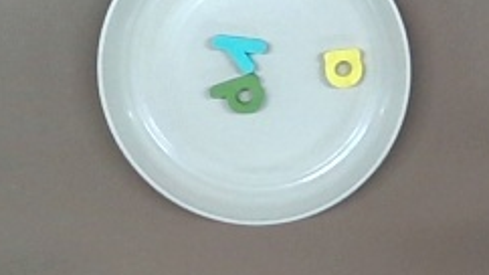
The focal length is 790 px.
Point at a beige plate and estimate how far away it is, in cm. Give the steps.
Location: (277, 168)
Edges: (98, 70), (411, 70)
Size in the image = 411 - 98 = 313 px
Actual size ≈ 19.8 cm
Depth = focal length × actual size / size in the image = 790 × 19.8 / 313 = 50.0 cm
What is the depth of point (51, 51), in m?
0.514
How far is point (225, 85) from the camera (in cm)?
51.3
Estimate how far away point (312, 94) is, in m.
0.519
